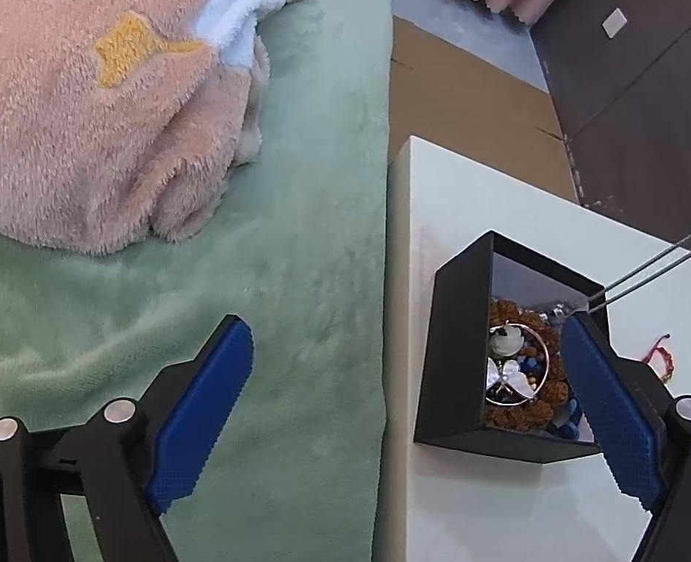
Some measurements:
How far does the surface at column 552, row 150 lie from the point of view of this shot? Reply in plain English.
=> 125.1 cm from the camera.
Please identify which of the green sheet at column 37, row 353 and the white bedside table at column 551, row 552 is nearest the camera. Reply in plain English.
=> the green sheet
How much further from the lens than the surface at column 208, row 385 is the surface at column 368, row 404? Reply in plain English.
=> Around 15.9 cm deeper.
